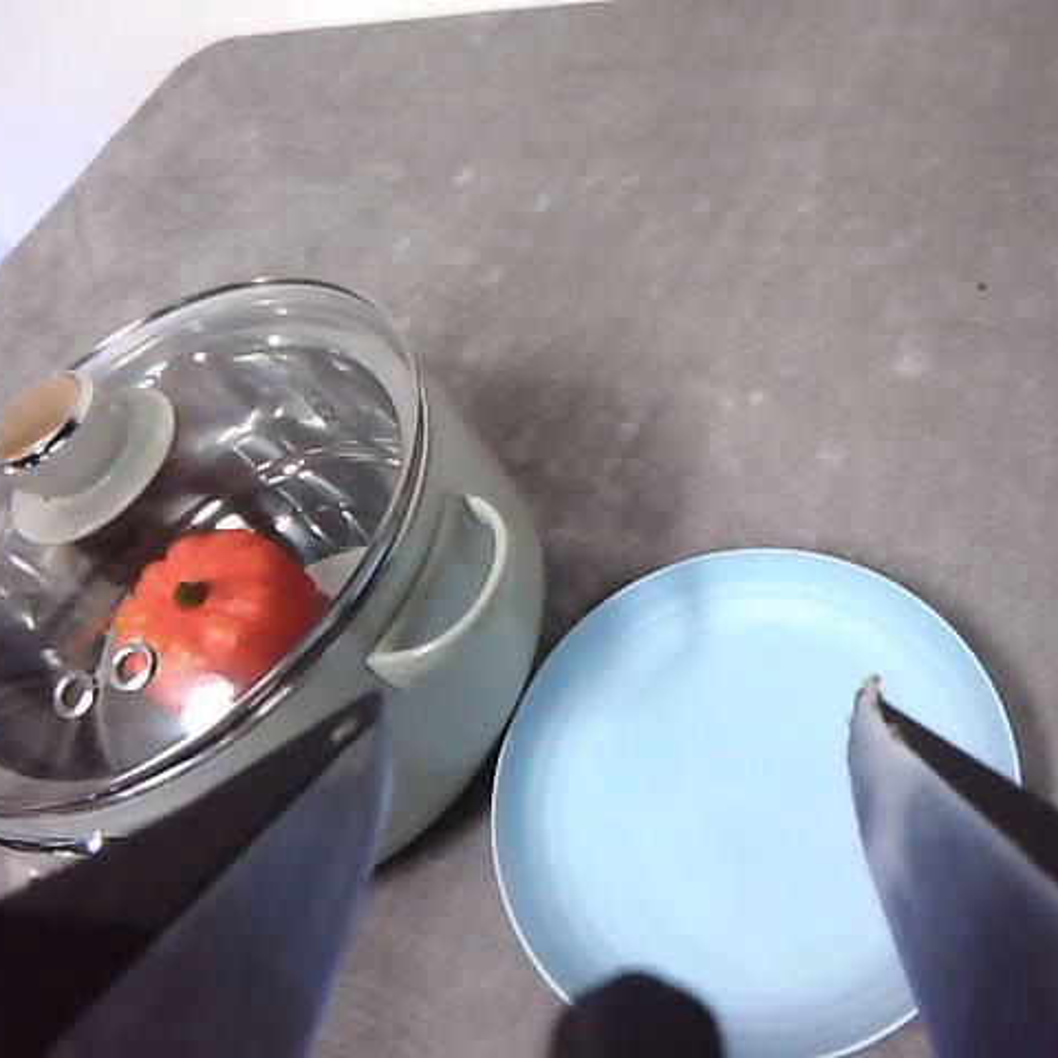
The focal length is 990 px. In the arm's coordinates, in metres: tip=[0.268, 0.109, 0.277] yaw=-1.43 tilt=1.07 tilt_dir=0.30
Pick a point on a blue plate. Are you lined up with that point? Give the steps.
Blue plate: at (746, 770)
Spot straight below the gripper: below the image
Gap right in the image ~ -0.018 m
Gap up in the image ~ 0.109 m
Image right, in the arm's axes = (cos(yaw), sin(yaw)) = (cos(-1.43), sin(-1.43)) = (0.140, -0.990)
Image up, in the arm's axes = (-sin(yaw), cos(yaw)) = (0.990, 0.140)
Move = gap right * image right + gap up * image up = -0.018 * (0.140, -0.990) + 0.109 * (0.990, 0.140) = (0.105, 0.033) m
Goal = tip + move = (0.268, 0.109) + (0.105, 0.033) = (0.373, 0.142) m
Distance to move = sqrt(0.105**2 + 0.033**2) = 0.110 m
Lined up (within 0.02 m)? 0.110 >= 0.02, so no
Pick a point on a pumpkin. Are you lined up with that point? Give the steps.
Pumpkin: at (217, 609)
Spot straight below the gripper: below the image
Gap right in the image ~ -0.212 m
Gap up in the image ~ 0.158 m
Image right, in the arm's axes = (cos(yaw), sin(yaw)) = (cos(-1.43), sin(-1.43)) = (0.140, -0.990)
Image up, in the arm's axes = (-sin(yaw), cos(yaw)) = (0.990, 0.140)
Move = gap right * image right + gap up * image up = -0.212 * (0.140, -0.990) + 0.158 * (0.990, 0.140) = (0.127, 0.232) m
Goal = tip + move = (0.268, 0.109) + (0.127, 0.232) = (0.395, 0.341) m
Distance to move = sqrt(0.127**2 + 0.232**2) = 0.264 m
Lined up (within 0.02 m)? 0.264 >= 0.02, so no
